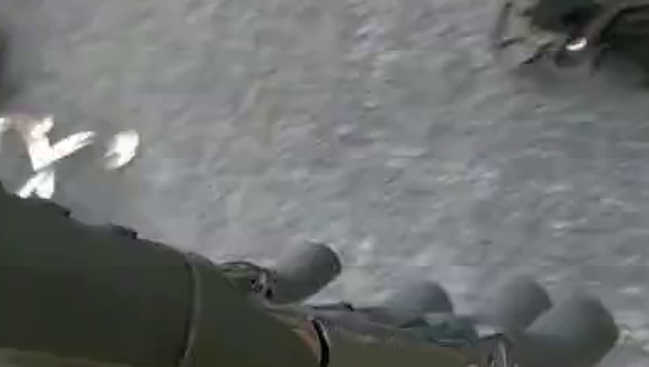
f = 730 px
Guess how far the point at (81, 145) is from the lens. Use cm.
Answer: Its depth is about 114.3 cm.
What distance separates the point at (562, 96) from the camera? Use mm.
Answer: 700 mm, roughly.
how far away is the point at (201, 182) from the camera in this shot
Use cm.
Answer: Looks like 99.0 cm.
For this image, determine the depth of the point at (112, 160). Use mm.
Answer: It's roughly 1102 mm from the lens.
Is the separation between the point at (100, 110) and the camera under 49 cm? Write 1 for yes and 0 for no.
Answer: 0
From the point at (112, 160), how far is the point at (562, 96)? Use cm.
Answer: Around 67.3 cm, point to point.
